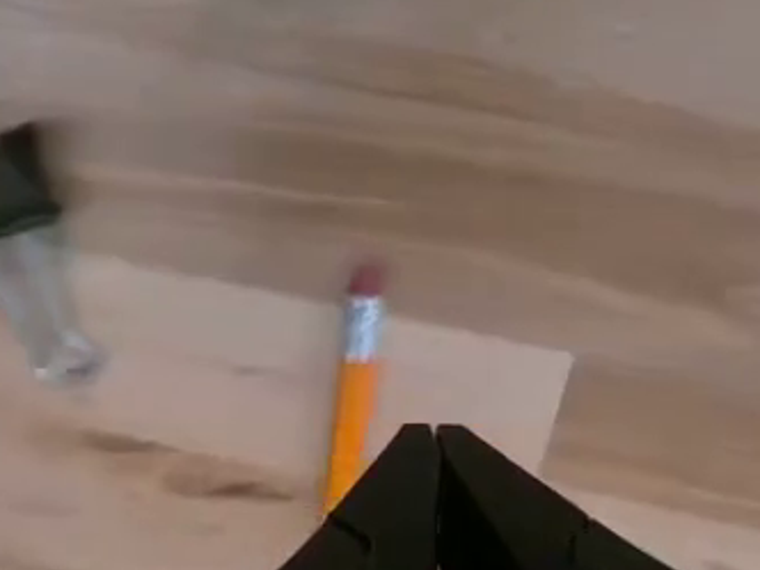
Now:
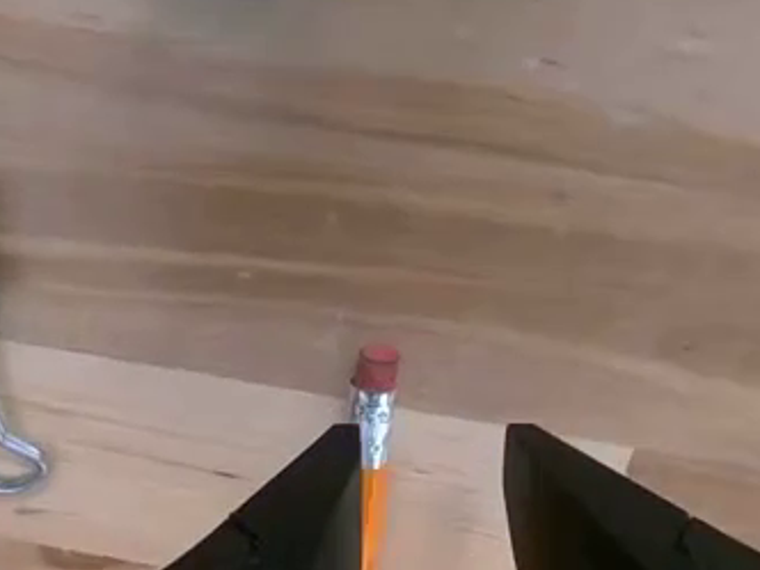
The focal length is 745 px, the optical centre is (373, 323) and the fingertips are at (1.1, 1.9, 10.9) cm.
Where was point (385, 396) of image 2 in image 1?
[374, 305]
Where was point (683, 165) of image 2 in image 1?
[617, 123]
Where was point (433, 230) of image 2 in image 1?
[422, 170]
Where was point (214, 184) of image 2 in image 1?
[248, 128]
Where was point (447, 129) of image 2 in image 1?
[431, 89]
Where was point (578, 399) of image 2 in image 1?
[532, 312]
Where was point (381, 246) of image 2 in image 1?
[379, 181]
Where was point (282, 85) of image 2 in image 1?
[305, 51]
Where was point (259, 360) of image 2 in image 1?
[275, 273]
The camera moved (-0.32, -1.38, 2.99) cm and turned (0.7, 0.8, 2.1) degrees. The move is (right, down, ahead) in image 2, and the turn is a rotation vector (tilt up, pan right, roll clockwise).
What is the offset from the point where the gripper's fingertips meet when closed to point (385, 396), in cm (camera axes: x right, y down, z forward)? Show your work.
Same point in image 1: (374, 305)
Lens distortion: small
With the camera's turn undone = (374, 305) rotated by (-0.7, -0.8, -2.1) degrees = (363, 314)
Shift in y = 314 - 396 = -82 px
Pixels from centre = 314 - 323 = -9 px
Depth = (focal length · move down - pixels from centre · move ahead) / shift = (745 · (-1.38) - (-9) · 2.99) / (-82) = (-1028.1 - (-26.91)) / (-82) = -1001.19 / (-82) = 12.2 cm
Right of the camera = (x - centre x) · depth / focal length = (385 - 373) · 12.2 / 745 = 0.2 cm
Down from the camera = (y - centre y) · depth / focal length = (396 - 323) · 12.2 / 745 = 1.2 cm
From the fingertips = (right, down, depth) - fingertips = (0.2, 1.2, 12.2) - (1.1, 1.9, 10.9) = (-0.9, -0.7, 1.3) cm
If I closed now, would that point be between the fingertips? maybe
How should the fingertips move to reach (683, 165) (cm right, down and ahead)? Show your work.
Same point in image 1: (617, 123)
Lens distortion: small
With the camera's turn undone = (617, 123) rotated by (-0.7, -0.8, -2.1) degrees = (598, 125)
Shift in x = 598 - 683 = -85 px
Pixels from centre = 598 - 373 = 225 px
Depth = (focal length · move right - pixels from centre · move ahead) / shift = (745 · (-0.32) - 225 · 2.99) / (-85) = (-238.4 - 672.75) / (-85) = -911.15 / (-85) = 10.7 cm
Right of the camera = (x - centre x) · depth / focal length = (683 - 373) · 10.7 / 745 = 4.5 cm
Down from the camera = (y - centre y) · depth / focal length = (165 - 323) · 10.7 / 745 = -2.3 cm
From the fingertips = (right, down, depth) - fingertips = (4.5, -2.3, 10.7) - (1.1, 1.9, 10.9) = (3.4, -4.2, -0.2) cm
If I closed now, would that point be between the fingertips? no
